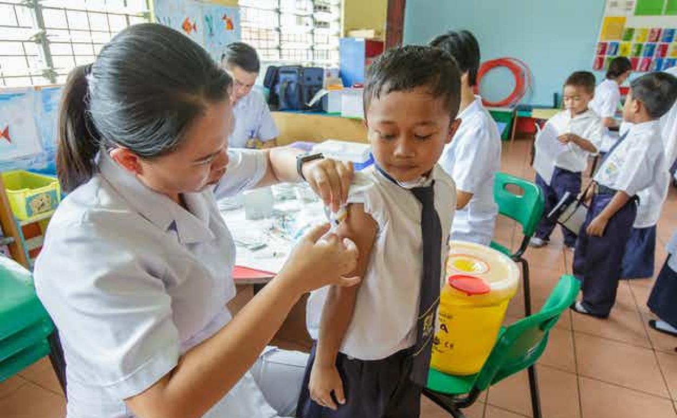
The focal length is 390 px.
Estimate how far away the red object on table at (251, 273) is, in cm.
127.9
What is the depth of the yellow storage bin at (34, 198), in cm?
201.8
